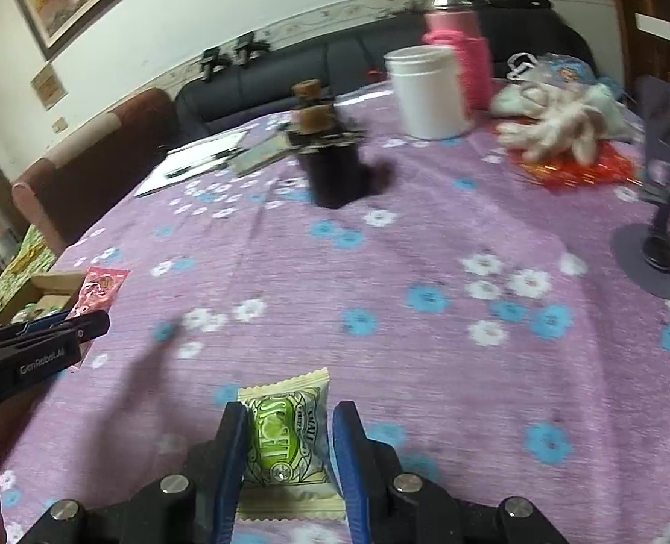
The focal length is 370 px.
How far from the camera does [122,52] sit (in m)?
1.580

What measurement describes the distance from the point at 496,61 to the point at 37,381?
1.547 m

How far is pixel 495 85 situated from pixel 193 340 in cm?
51.1

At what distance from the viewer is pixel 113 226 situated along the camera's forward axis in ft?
1.709

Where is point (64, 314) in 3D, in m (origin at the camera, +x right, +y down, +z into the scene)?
(-0.204, 0.027, 0.225)

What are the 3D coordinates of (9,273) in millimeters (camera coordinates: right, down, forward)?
(-2152, -64, 1775)

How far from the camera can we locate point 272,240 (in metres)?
0.329

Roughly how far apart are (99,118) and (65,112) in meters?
0.999

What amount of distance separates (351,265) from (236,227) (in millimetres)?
149

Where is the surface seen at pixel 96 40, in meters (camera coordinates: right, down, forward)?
(-1.313, -1.428, 1.524)

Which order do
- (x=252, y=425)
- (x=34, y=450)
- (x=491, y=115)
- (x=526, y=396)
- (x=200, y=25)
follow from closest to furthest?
(x=252, y=425)
(x=526, y=396)
(x=34, y=450)
(x=491, y=115)
(x=200, y=25)

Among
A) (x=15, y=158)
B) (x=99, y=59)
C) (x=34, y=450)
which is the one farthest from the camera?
(x=15, y=158)

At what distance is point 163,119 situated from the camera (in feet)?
5.510

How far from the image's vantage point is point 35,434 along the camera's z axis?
0.222 m

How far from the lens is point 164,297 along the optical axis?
1.042 feet

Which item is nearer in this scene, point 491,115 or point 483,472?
point 483,472

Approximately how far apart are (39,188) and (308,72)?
3.765 ft

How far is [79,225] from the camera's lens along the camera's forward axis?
126.1 centimetres

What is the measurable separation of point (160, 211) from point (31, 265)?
2.038 metres

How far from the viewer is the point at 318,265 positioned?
28.6 centimetres

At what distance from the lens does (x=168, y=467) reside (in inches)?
7.03

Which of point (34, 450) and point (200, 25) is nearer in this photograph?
point (34, 450)

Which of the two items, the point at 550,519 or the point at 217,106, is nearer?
the point at 550,519
